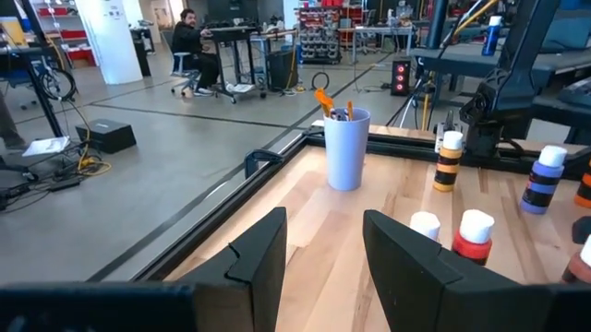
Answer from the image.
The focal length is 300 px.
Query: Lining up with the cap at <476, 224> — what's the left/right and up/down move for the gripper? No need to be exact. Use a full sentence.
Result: The lateral and vertical move bringing the gripper in line with the cap at <476, 224> is 6 inches to the right and 4 inches down.
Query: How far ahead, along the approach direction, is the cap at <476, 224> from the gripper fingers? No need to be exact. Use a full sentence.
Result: The fingertips would come level with the cap at <476, 224> after a forward move of 6 inches.
